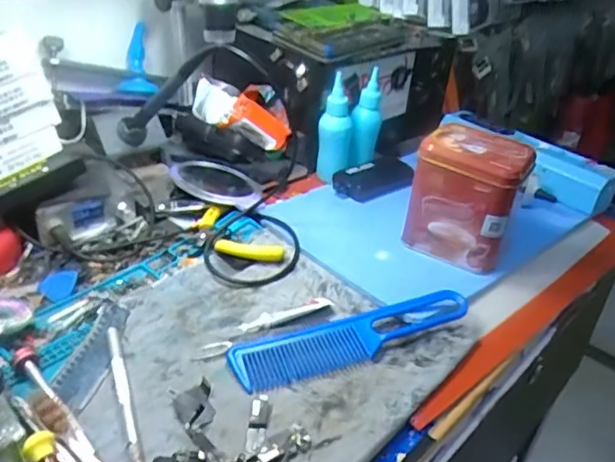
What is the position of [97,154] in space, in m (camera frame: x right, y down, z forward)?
(-0.214, -0.078, 0.595)

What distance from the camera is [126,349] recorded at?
1.348 ft

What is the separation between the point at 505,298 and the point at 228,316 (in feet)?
0.794

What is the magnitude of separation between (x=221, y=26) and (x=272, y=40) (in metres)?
0.060

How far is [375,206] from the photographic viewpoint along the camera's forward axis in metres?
0.607

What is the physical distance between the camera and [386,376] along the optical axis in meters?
0.410

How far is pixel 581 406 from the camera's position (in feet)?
4.618

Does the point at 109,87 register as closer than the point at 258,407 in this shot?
No

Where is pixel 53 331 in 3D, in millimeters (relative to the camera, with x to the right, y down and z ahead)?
(-183, 72, 420)

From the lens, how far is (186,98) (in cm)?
69.1

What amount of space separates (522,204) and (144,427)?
445mm

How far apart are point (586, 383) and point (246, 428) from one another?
130.1 cm

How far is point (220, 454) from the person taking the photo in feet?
1.130

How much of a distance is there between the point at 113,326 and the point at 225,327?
0.264ft

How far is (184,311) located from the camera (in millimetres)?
450

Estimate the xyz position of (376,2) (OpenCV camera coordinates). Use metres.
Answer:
(0.090, -0.295, 0.757)

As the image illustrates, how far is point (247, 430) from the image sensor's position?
0.364 metres

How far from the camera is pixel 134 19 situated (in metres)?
0.684

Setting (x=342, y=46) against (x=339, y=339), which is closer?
(x=339, y=339)

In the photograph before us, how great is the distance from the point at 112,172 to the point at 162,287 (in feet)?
0.534

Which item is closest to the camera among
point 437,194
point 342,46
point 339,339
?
point 339,339

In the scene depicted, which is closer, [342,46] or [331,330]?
[331,330]

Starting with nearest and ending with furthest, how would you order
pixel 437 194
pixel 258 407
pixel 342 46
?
pixel 258 407 → pixel 437 194 → pixel 342 46
